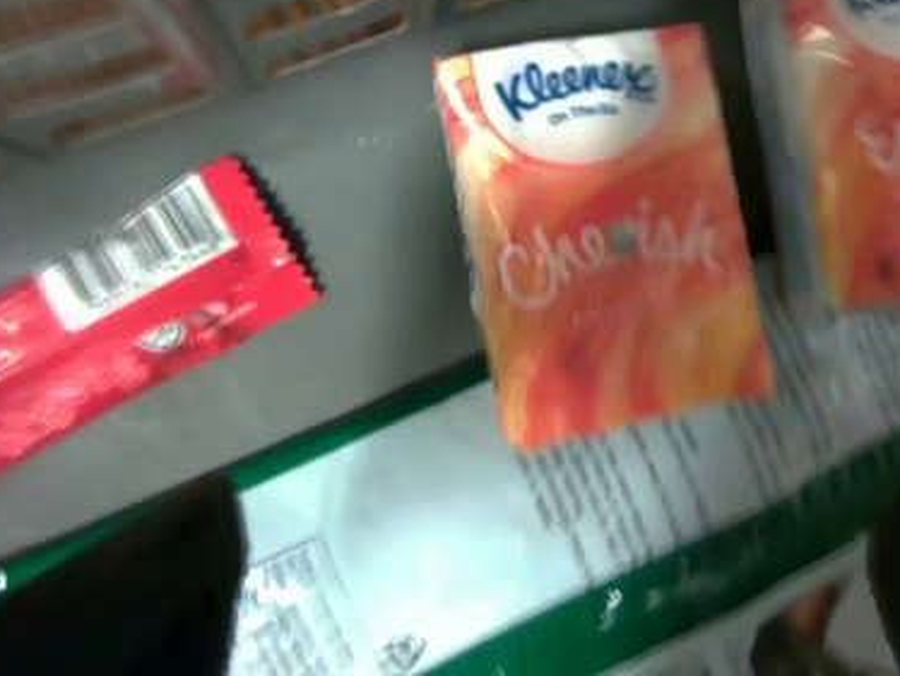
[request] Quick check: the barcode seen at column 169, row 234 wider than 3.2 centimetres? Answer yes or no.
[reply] No.
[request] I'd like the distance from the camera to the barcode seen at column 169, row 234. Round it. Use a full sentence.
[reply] Looking through the camera, the barcode seen at column 169, row 234 is about 15 centimetres away.
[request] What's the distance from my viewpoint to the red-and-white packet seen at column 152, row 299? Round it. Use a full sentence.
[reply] The estimated depth of the red-and-white packet seen at column 152, row 299 from the camera is 14 centimetres.
